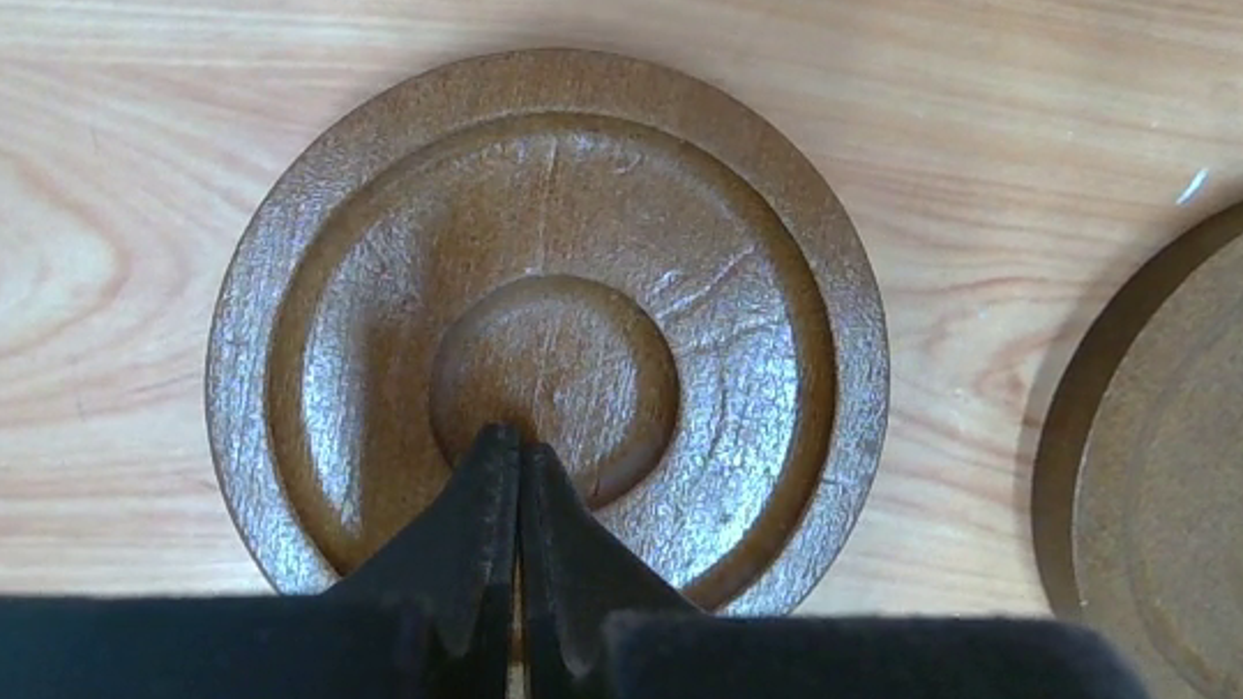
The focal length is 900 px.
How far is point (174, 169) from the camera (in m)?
0.144
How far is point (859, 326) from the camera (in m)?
0.147
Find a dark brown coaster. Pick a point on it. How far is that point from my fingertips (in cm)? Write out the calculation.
Where the fingertips would meet: pixel (516, 457), depth ≈ 14.9 cm
Dark brown coaster: pixel (561, 243), depth ≈ 14.4 cm
Forward = object depth - fingertip depth = 14.4 - 14.9 = -0.5 cm
Right of the fingertips ≈ 0.7 cm
Down from the fingertips ≈ -3.5 cm
Total distance = √(forward² + right² + down²) = √((-0.5)² + 0.7² + (-3.5)²) = 3.6 cm
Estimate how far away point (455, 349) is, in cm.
14.6
